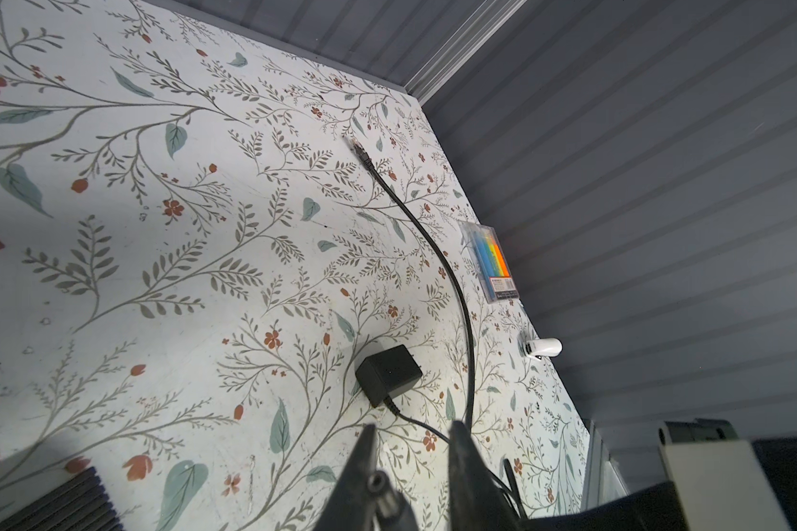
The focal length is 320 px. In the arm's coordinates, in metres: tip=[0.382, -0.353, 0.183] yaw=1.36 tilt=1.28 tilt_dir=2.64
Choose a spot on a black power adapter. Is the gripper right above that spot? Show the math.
Black power adapter: pixel (389, 372)
Where the gripper would land: (211, 495)
Offset right in the picture ≈ 0.106 m
Offset up in the picture ≈ 0.088 m
Picture right, in the arm's axes = (cos(yaw), sin(yaw)) = (cos(1.36), sin(1.36)) = (0.209, 0.978)
Picture up, in the arm's axes = (-sin(yaw), cos(yaw)) = (-0.978, 0.209)
Move = offset right × picture right + offset up × picture up = 0.106 × (0.209, 0.978) + 0.088 × (-0.978, 0.209) = (-0.064, 0.122) m
Goal = tip + move = (0.382, -0.353) + (-0.064, 0.122) = (0.318, -0.231) m
Distance to move = √((-0.064)² + 0.122²) = 0.138 m
Lined up (within 0.02 m)? 0.138 ≥ 0.02, so no
